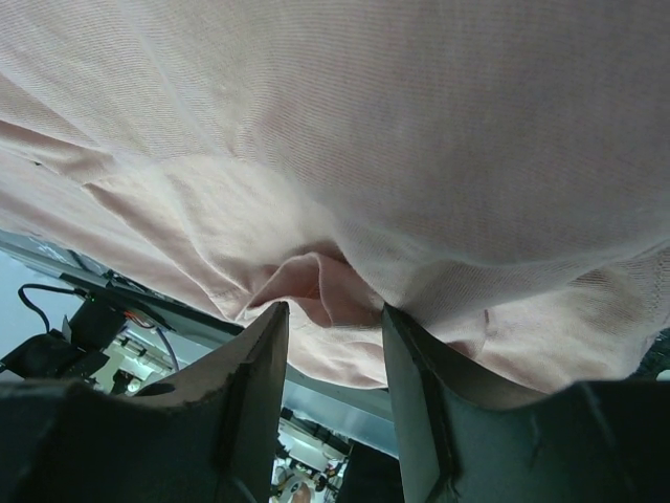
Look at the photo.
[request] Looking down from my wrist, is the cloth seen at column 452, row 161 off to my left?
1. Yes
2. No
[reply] 2
